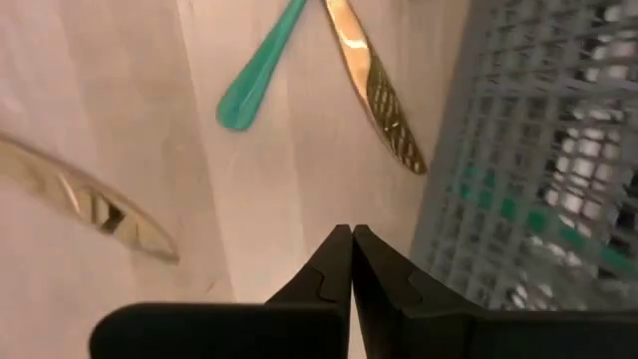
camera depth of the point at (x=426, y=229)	8.6 inches
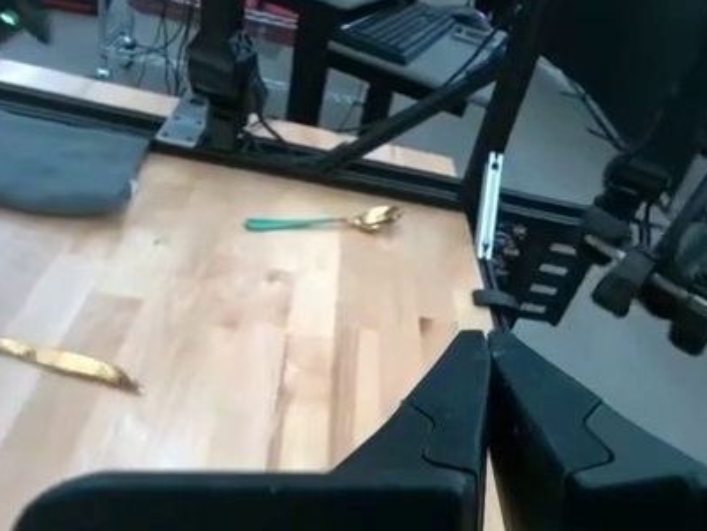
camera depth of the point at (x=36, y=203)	25.5 inches
